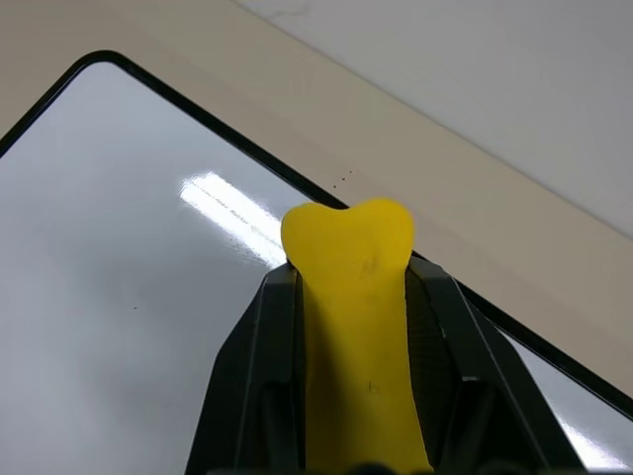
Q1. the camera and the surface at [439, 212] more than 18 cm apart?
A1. No

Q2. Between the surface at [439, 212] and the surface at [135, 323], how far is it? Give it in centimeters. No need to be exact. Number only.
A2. 10

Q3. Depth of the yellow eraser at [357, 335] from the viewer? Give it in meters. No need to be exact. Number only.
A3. 0.09

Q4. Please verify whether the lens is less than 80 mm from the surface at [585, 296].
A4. No

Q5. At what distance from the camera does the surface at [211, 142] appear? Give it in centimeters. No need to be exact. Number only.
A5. 13

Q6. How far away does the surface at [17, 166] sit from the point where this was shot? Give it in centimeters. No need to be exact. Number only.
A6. 13

